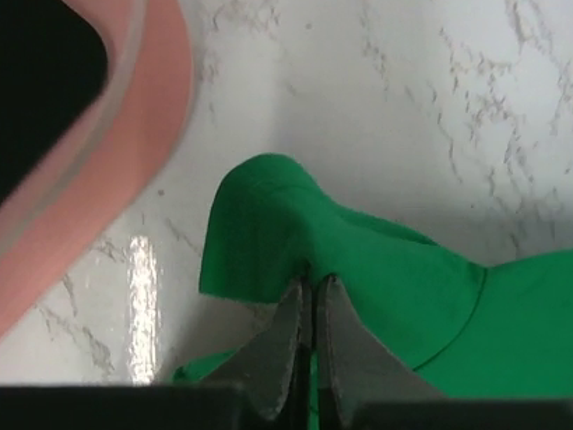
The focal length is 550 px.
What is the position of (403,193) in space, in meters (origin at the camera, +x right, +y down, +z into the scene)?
(0.075, -0.014, 0.347)

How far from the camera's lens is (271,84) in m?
0.333

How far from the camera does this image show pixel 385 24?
33.6 cm

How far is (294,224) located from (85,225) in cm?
17.0

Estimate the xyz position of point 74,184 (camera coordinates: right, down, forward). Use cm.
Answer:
(-11.3, -1.6, 30.2)

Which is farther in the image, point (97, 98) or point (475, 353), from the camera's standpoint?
point (475, 353)

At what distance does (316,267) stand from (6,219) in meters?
0.081

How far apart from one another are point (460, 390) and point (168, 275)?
0.188m

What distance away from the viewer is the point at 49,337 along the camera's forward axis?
0.335 metres

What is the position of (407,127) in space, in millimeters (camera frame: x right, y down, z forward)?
(77, -55, 343)

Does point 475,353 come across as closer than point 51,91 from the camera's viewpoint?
No

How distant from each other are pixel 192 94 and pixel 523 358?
0.255 m

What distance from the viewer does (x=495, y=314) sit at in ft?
1.071

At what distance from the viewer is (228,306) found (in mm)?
342

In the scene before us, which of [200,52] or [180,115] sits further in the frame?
[200,52]

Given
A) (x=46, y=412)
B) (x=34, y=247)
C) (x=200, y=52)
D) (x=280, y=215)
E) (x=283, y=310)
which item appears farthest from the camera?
(x=200, y=52)

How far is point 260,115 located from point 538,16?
19.1 centimetres

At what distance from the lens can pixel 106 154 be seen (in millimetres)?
301

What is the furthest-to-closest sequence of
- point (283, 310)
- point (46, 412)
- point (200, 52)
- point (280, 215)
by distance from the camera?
point (200, 52) > point (280, 215) > point (283, 310) > point (46, 412)

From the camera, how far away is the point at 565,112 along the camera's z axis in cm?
35.2

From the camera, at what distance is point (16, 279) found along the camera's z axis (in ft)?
0.993

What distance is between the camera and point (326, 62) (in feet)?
1.097

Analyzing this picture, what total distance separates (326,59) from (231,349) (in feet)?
0.620
